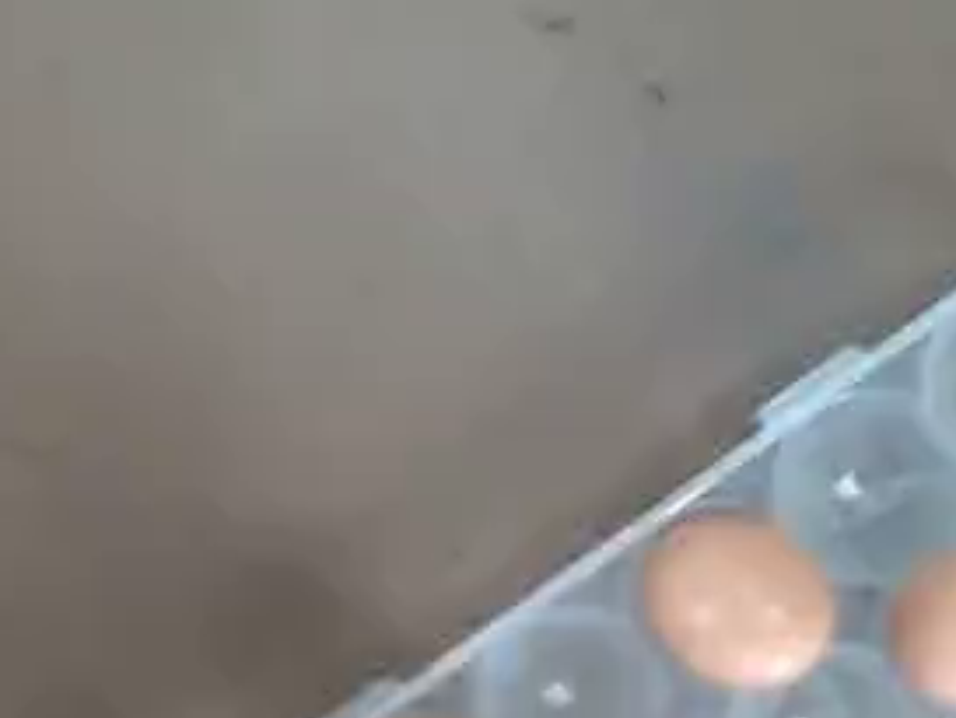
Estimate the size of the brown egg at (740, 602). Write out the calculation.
Physical span ~ 4.4 cm
Edges: (646, 602), (831, 602)
Apparent span = 831 - 646 = 185 px
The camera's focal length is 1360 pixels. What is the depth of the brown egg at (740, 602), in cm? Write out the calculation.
Distance = focal length * physical span / apparent span = 1360 * 4.4 / 185 = 32.3 cm
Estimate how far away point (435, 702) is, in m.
0.348
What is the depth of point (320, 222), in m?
0.368
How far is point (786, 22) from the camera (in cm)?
36.6
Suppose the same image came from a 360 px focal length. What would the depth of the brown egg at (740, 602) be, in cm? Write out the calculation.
Distance = focal length * physical span / apparent span = 360 * 4.4 / 185 = 8.6 cm
